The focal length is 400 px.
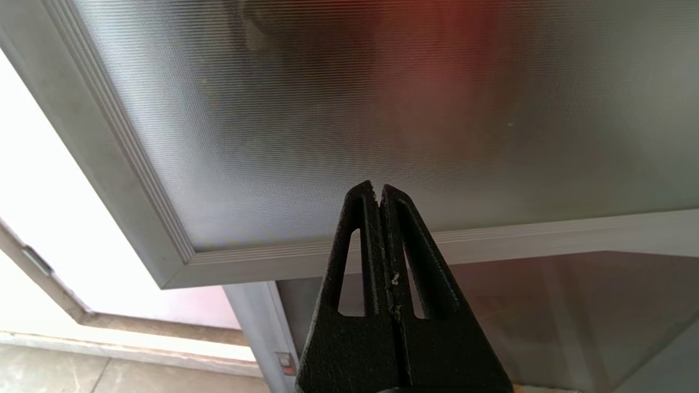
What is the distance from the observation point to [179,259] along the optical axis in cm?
25.0

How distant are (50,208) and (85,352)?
646 mm

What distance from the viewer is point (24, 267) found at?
0.927 meters

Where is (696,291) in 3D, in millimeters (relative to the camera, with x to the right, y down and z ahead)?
(332, 91, 392)

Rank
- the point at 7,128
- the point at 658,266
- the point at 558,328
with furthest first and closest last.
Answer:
the point at 7,128
the point at 558,328
the point at 658,266

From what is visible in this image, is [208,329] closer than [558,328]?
No

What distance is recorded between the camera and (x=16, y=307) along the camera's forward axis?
3.532 feet

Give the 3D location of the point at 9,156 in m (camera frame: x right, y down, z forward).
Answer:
(-0.599, -0.070, 0.707)

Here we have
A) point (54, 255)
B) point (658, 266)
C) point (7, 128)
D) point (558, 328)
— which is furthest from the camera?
point (54, 255)

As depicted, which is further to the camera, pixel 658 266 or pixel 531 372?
pixel 531 372

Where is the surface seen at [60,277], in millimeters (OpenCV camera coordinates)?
(-719, 202, 994)

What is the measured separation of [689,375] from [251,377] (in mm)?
1008

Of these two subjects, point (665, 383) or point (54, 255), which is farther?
point (54, 255)

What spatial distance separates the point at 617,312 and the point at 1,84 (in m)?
0.866

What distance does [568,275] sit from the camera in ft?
1.301

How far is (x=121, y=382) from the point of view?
3.805ft

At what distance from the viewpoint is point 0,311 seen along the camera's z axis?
1.112 m

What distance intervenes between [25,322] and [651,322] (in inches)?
57.20

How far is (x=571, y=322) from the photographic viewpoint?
454 millimetres

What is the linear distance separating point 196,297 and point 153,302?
0.133 meters

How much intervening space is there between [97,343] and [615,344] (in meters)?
1.292

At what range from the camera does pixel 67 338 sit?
3.875 ft

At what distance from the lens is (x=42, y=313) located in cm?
108.8
